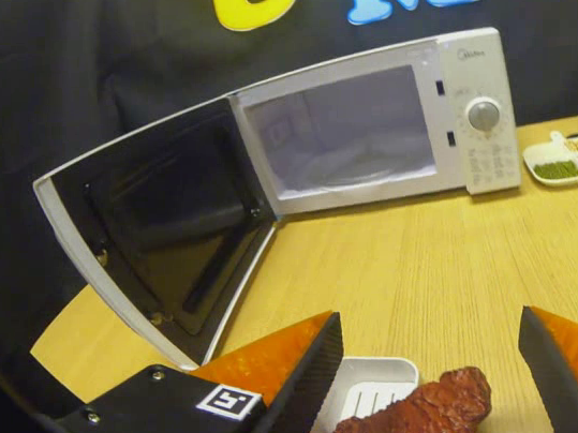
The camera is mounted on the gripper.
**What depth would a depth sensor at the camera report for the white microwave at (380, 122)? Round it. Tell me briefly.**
19 inches, roughly.

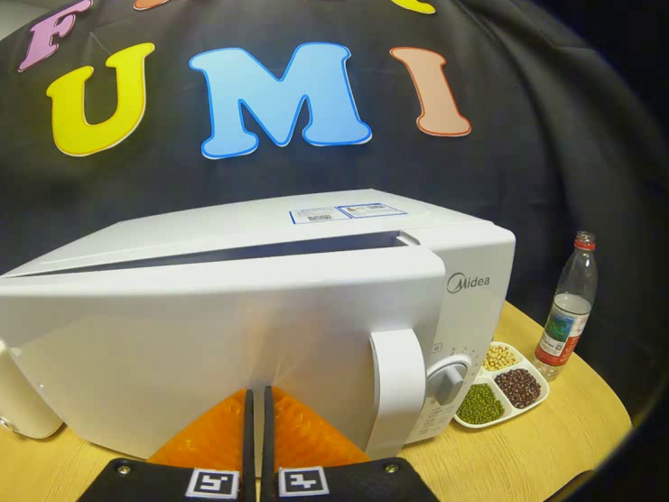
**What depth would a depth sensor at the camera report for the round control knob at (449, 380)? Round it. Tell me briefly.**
6 inches, roughly.

